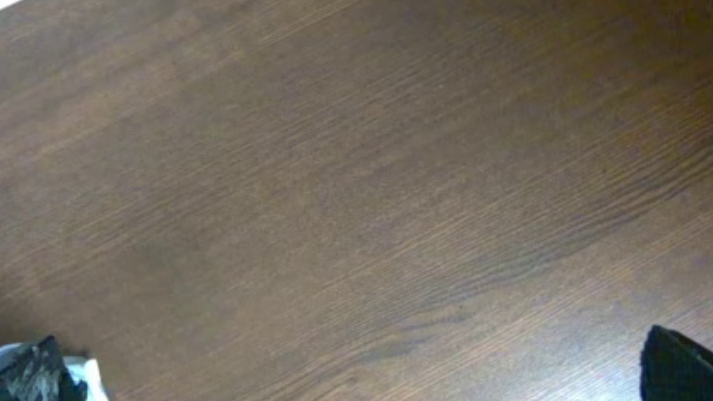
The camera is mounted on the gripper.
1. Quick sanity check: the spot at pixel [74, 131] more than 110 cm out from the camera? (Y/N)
N
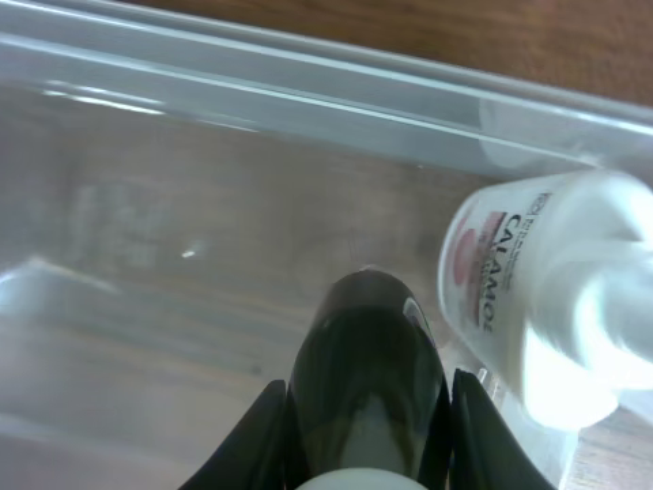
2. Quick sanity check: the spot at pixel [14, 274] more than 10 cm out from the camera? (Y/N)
Y
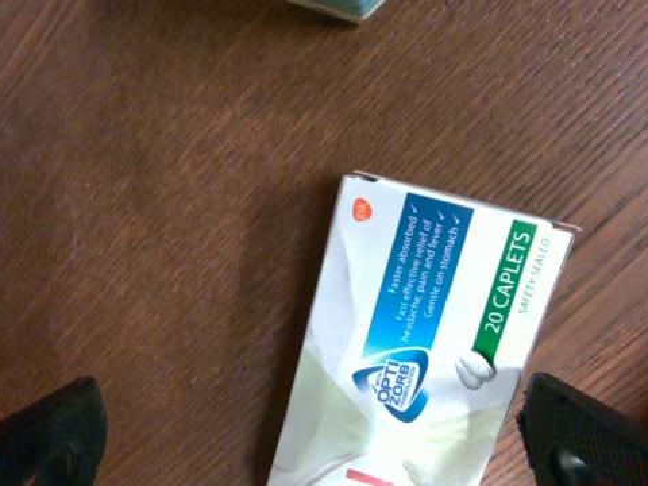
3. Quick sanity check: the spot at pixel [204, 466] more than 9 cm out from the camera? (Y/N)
Y
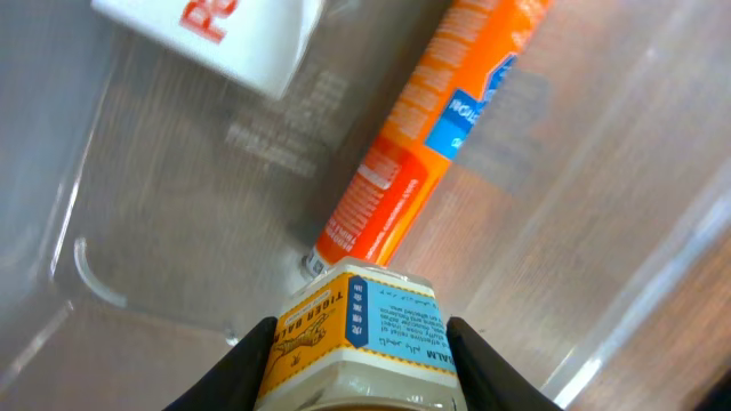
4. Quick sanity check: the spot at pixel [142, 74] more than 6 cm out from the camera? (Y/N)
Y
